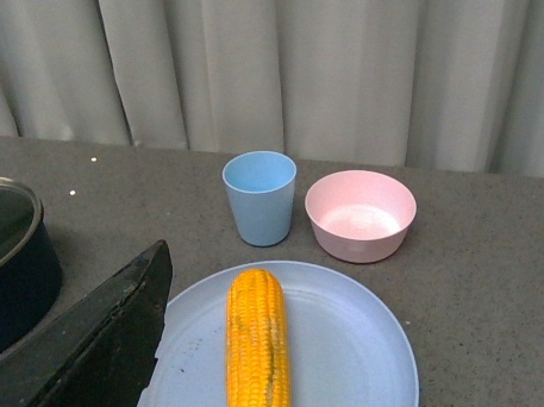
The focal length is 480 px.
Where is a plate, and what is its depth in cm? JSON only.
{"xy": [352, 357], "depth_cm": 39.3}
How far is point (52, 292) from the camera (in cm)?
45.0
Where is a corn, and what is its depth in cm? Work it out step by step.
Location: (257, 324)
Opposite edges: (226, 347), (286, 347)
Apparent size = 286 - 226 = 60 px
Real size ≈ 4.5 cm
Distance from the camera = focal length · real size / apparent size = 480 · 4.5 / 60 = 36.0 cm
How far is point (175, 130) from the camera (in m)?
0.682
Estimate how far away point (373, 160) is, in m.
0.663
